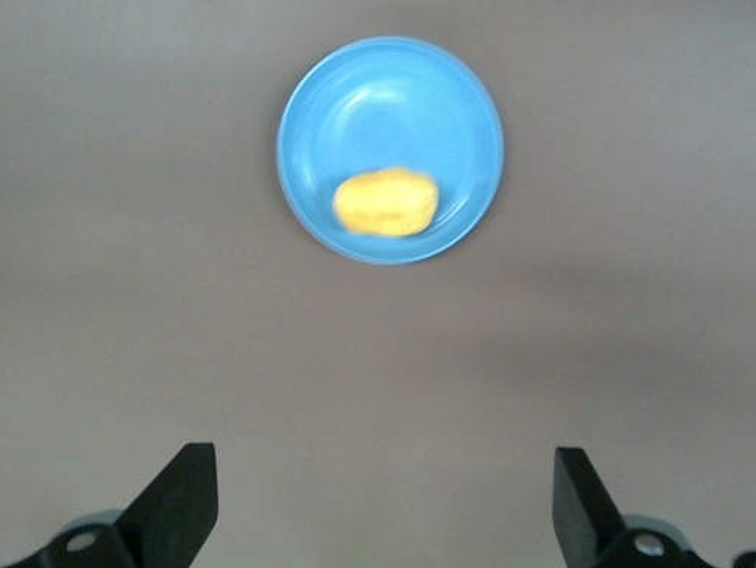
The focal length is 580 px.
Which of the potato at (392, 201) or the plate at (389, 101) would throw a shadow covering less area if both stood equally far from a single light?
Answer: the potato
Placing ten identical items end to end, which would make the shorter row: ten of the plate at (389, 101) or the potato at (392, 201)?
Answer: the potato
